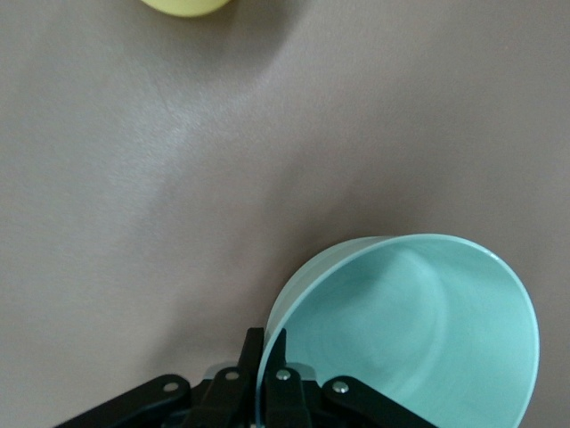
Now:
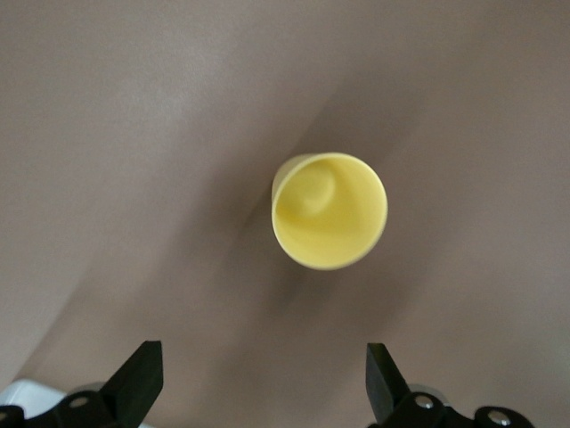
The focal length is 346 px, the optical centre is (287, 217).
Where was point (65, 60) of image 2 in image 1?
out of view
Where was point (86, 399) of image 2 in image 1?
on the gripper
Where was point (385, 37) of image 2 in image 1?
out of view
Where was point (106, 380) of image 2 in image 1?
on the gripper
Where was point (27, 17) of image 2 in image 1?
out of view
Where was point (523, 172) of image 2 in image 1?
out of view
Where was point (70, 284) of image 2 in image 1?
out of view
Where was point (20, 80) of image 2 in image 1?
out of view
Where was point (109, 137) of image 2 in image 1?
out of view
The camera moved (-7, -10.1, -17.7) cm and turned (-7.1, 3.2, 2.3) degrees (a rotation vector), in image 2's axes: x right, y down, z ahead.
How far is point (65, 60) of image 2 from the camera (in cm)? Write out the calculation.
Match in image 1: out of view, so can't triangulate
Depth: about 24.3 cm
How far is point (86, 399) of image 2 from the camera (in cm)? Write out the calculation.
Match in image 1: it moves with the camera, so can't triangulate
Depth: about 10.4 cm
